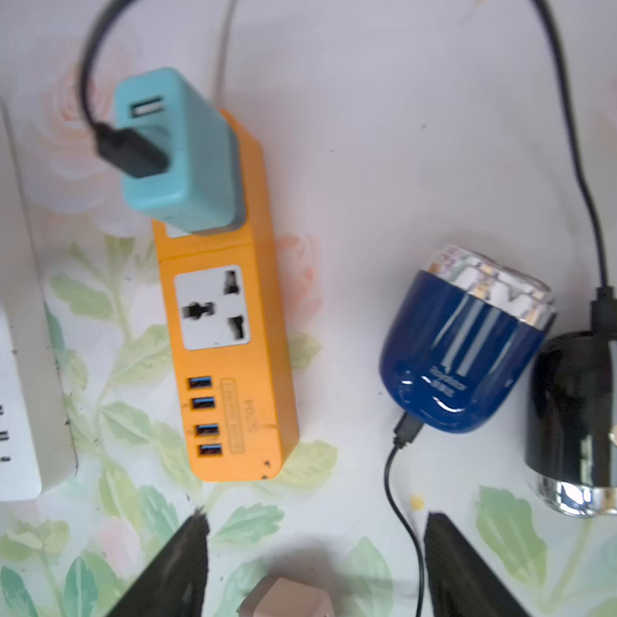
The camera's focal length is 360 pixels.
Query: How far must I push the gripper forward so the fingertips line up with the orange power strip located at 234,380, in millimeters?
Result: 79
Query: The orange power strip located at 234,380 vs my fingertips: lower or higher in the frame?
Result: higher
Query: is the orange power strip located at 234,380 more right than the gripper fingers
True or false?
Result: false
